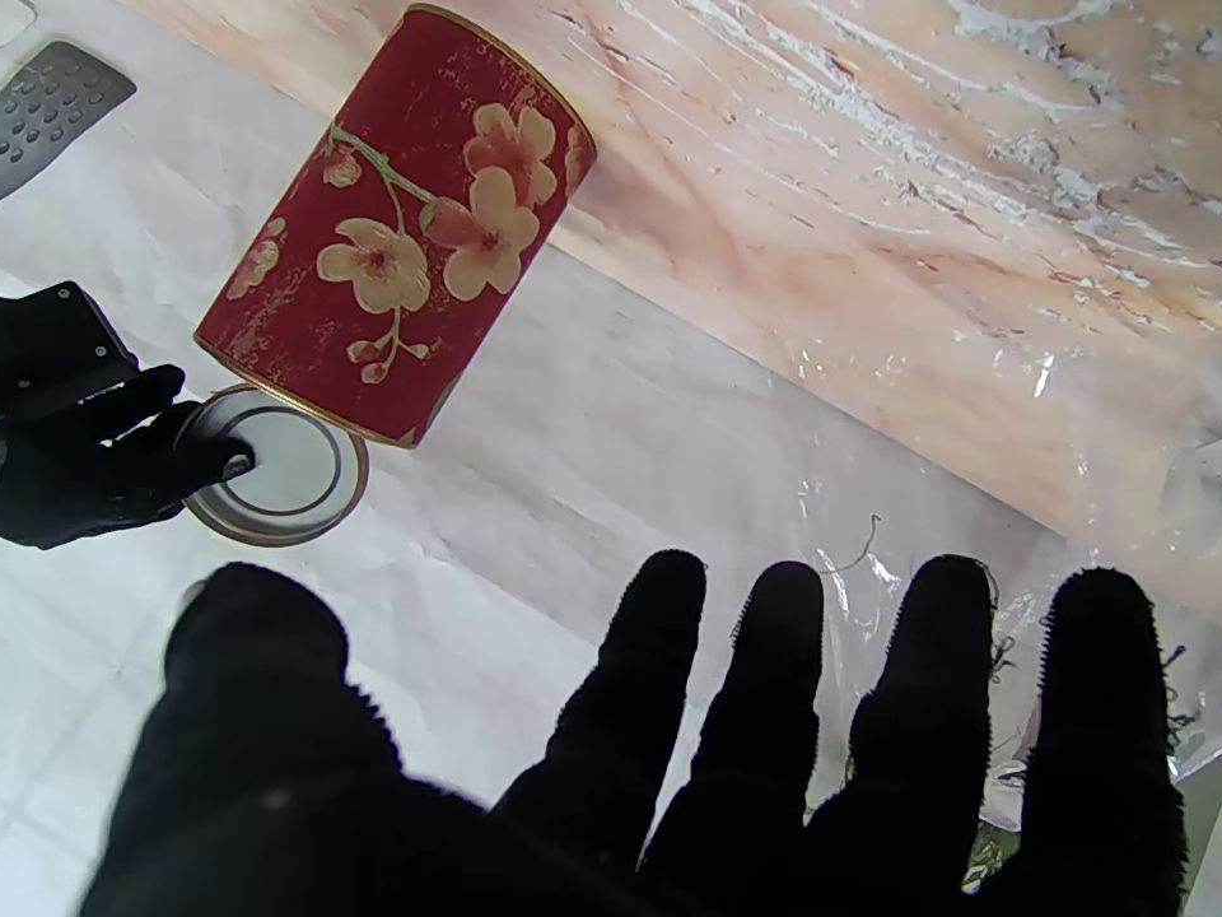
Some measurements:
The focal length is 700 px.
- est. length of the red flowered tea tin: 17 cm.
